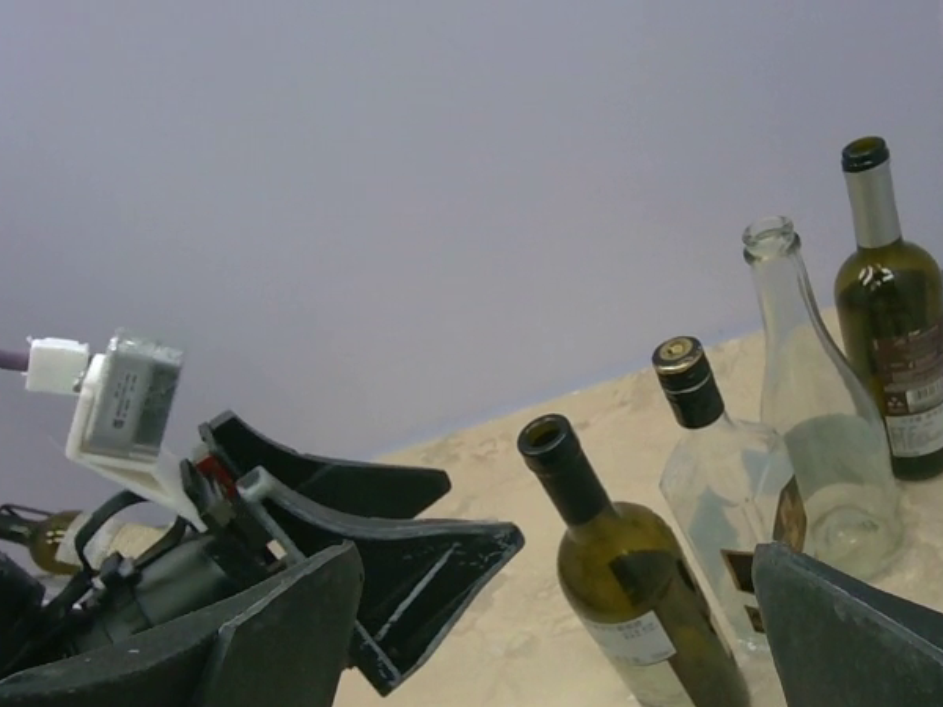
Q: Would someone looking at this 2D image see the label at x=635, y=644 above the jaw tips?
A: no
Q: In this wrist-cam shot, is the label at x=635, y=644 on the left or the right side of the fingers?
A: right
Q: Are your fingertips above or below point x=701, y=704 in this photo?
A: above
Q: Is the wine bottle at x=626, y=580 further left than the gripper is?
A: no
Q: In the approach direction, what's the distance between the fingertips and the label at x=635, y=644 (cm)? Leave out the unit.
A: 10.6
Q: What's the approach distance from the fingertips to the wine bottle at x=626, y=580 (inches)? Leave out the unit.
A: 4.8
